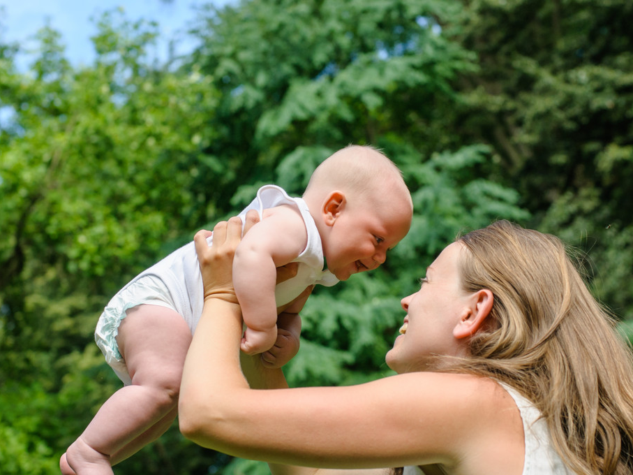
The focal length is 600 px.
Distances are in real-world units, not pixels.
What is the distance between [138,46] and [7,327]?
6.10m

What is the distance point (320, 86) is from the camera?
7.01 m

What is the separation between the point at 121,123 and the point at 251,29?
3.05m

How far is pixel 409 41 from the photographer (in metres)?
7.80

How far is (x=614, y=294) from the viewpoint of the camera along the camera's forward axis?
8.66 metres

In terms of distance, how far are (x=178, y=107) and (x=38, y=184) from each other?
2.35 meters

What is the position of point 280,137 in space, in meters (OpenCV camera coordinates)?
(-0.48, -1.32, 7.89)

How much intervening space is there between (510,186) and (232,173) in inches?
206

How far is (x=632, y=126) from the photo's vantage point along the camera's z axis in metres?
9.13

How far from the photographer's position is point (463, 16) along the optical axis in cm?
940

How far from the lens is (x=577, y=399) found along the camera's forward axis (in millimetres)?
1330

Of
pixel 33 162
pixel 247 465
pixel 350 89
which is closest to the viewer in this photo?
pixel 247 465

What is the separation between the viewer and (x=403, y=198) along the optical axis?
1655 millimetres

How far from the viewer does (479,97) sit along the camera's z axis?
33.3ft

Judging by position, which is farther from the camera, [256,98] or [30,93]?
[30,93]

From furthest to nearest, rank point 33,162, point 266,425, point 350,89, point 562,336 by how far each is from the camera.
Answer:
point 33,162 → point 350,89 → point 562,336 → point 266,425

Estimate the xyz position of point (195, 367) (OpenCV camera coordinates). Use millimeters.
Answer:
(-253, 273, 1247)

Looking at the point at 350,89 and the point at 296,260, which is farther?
the point at 350,89

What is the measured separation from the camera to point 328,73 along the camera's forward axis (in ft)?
24.6

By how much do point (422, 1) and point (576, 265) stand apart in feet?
21.7

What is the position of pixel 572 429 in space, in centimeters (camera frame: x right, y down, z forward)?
(55, 41, 129)

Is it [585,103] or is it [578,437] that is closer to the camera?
[578,437]

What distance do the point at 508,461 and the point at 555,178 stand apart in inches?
380
